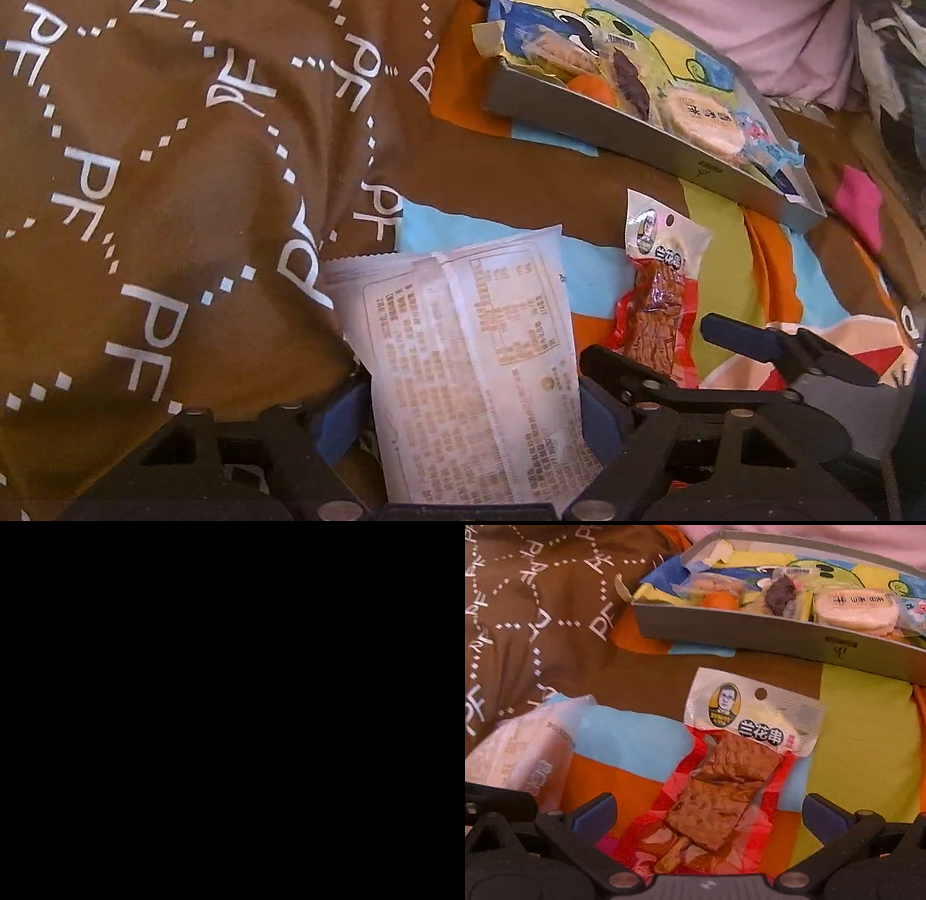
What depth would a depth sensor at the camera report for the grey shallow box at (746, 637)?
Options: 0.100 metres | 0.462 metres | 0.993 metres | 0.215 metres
0.215 metres
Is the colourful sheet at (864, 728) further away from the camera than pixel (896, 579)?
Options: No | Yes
No
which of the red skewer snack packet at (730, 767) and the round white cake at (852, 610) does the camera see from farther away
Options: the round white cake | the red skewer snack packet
the round white cake
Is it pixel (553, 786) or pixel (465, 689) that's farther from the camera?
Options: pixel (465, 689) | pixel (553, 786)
pixel (465, 689)
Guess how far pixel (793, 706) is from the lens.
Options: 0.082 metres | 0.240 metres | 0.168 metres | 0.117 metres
0.168 metres
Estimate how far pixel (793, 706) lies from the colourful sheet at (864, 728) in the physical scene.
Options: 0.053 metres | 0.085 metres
0.053 metres
